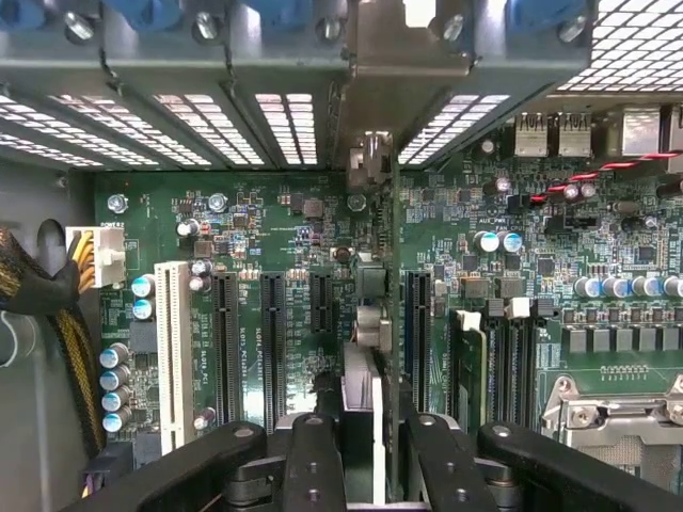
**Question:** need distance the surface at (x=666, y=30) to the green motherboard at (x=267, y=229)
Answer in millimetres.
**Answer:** The distance of the surface at (x=666, y=30) from the green motherboard at (x=267, y=229) is about 141 millimetres.

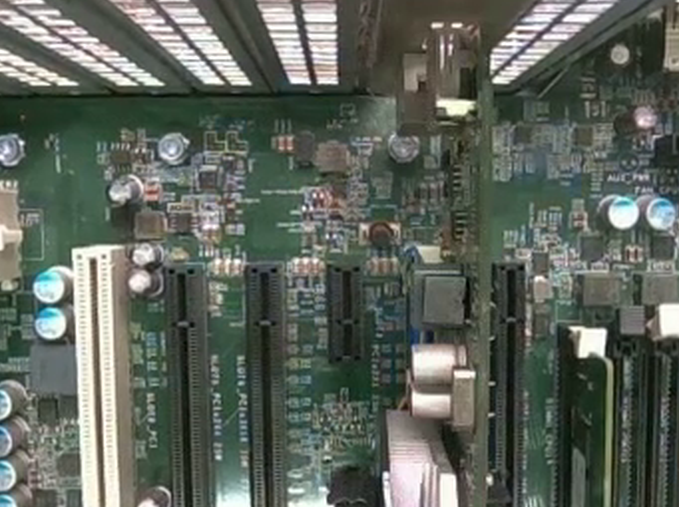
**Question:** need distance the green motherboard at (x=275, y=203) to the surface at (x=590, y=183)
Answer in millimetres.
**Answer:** The distance of the green motherboard at (x=275, y=203) from the surface at (x=590, y=183) is about 82 millimetres.

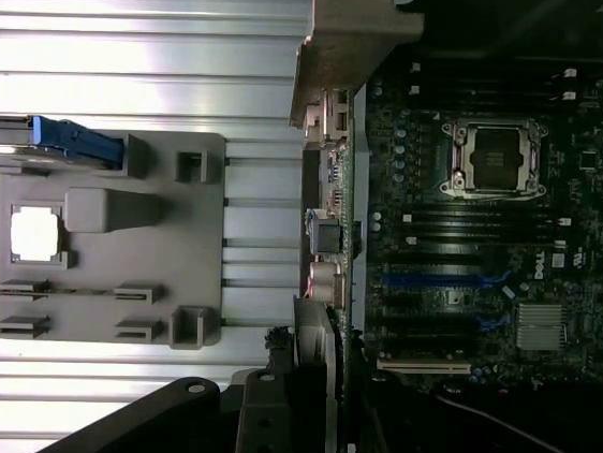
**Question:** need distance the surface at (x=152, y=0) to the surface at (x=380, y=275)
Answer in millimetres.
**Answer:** The distance of the surface at (x=152, y=0) from the surface at (x=380, y=275) is about 343 millimetres.

